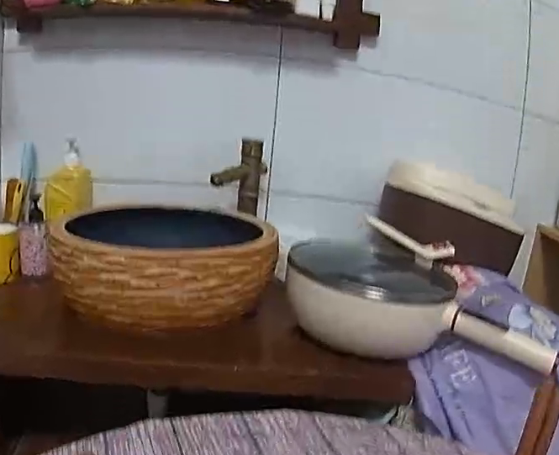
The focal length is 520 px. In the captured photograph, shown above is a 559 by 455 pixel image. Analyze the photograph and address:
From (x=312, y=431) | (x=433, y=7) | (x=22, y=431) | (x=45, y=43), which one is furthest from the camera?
(x=433, y=7)

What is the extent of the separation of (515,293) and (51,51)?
1025 mm

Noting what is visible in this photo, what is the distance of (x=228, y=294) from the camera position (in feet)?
2.468

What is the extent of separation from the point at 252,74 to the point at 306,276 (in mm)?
511

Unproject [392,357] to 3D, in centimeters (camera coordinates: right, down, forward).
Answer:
(17.9, 19.3, 76.9)

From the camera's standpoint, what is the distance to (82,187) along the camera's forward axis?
1.025 meters

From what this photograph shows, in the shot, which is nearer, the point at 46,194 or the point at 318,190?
the point at 46,194

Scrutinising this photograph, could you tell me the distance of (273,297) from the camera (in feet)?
3.205

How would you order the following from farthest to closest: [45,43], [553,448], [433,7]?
[433,7] > [45,43] > [553,448]

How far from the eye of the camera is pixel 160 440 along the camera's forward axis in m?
0.492

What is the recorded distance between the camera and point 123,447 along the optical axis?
0.468 metres

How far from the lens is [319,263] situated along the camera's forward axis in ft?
2.640

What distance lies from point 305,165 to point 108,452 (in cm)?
79.5

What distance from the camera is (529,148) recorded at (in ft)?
3.878

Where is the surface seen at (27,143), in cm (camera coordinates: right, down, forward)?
(-53.3, -20.7, 102.5)

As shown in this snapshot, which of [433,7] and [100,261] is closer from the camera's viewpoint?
[100,261]

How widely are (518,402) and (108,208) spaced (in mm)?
793

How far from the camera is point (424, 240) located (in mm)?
938

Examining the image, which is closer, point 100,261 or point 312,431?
point 312,431

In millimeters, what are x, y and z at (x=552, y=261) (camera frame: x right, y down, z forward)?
(715, 47, 1217)

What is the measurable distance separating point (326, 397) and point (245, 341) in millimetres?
154

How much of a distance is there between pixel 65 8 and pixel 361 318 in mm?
801

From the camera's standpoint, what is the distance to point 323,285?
74.2 centimetres
